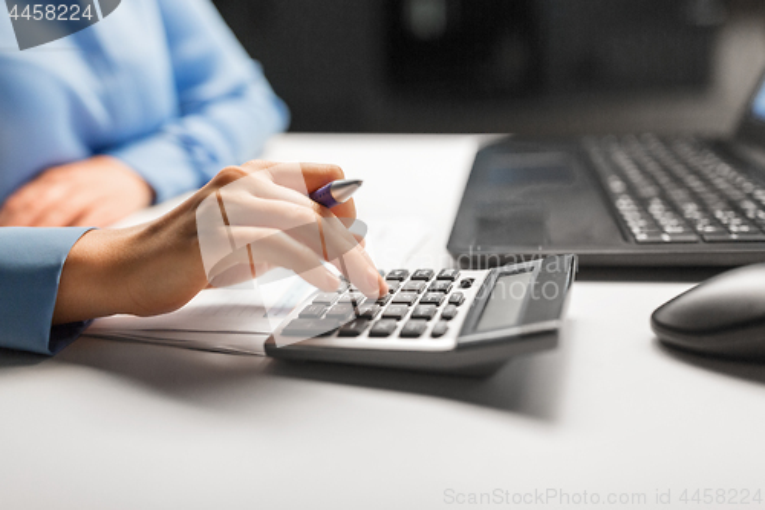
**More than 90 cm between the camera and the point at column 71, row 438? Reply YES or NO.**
NO

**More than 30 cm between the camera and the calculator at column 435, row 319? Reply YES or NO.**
YES

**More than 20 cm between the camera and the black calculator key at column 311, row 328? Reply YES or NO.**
YES

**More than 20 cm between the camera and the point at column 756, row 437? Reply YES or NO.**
YES

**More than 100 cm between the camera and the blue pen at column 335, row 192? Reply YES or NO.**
NO

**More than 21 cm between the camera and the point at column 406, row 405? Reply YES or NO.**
YES

